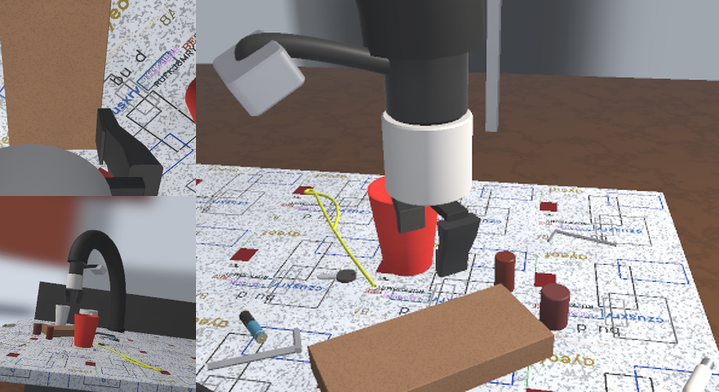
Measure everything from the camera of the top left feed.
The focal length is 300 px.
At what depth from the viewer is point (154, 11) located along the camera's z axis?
0.264 meters

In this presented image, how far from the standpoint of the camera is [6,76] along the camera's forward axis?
0.816 feet

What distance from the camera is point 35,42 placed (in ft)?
0.778

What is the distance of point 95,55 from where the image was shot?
9.85 inches

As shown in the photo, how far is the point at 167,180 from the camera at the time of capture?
371 millimetres

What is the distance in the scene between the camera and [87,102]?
27.2 centimetres

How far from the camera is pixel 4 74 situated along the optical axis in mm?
248

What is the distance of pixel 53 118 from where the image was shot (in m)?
0.277

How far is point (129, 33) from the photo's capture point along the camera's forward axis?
0.890 ft
